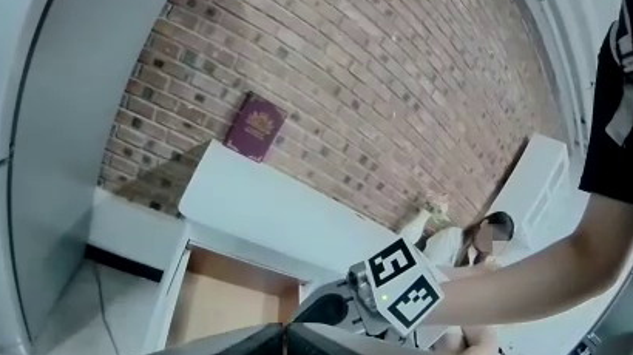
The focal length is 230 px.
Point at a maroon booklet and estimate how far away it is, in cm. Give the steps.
Pixel: (252, 133)
Endpoints: (237, 117), (273, 137)
Span in pixels = sqrt((273 - 237)^2 + (137 - 117)^2) = 41 px
Physical span ≈ 15.6 cm
Distance = focal length * physical span / span in pixels = 230 * 15.6 / 41 = 87.5 cm
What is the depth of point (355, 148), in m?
1.028
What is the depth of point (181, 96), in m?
0.775
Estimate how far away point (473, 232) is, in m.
1.193
